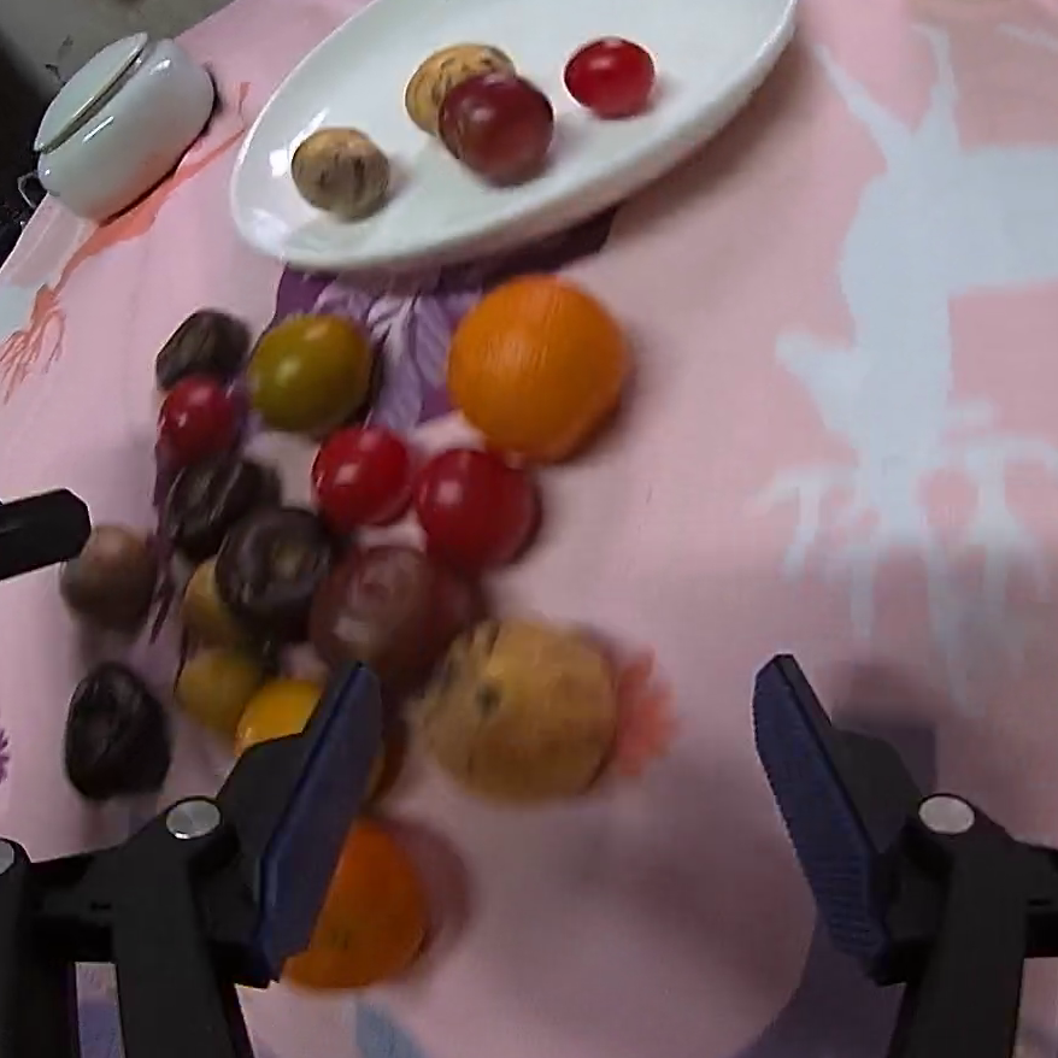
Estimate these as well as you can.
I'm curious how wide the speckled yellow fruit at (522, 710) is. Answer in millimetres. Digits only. 42
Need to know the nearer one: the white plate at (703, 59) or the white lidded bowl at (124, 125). white plate
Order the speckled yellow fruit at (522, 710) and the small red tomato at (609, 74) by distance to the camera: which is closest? speckled yellow fruit
